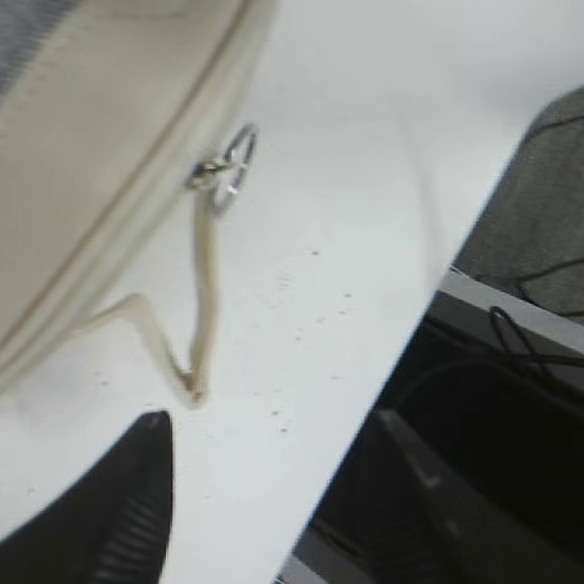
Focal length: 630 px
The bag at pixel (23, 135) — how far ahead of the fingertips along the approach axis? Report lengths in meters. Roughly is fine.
Looks like 0.03 m.
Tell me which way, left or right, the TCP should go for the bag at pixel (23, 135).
It's left for the bag at pixel (23, 135).
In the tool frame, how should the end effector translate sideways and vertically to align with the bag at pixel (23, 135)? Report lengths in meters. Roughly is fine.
Move the gripper 0.05 m to the left and 0.05 m up.
